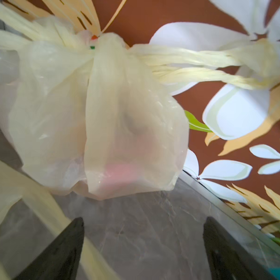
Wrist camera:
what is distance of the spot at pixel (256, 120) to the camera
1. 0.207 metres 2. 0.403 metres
1.
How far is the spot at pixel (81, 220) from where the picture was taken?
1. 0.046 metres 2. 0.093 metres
2.
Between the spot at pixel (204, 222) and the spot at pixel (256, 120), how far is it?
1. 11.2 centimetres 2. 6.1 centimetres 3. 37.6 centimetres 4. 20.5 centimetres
4.
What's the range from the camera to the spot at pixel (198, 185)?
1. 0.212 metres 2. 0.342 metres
2.
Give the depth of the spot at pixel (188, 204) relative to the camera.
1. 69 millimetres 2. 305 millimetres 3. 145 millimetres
2.
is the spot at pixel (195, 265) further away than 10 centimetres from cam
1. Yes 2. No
1.
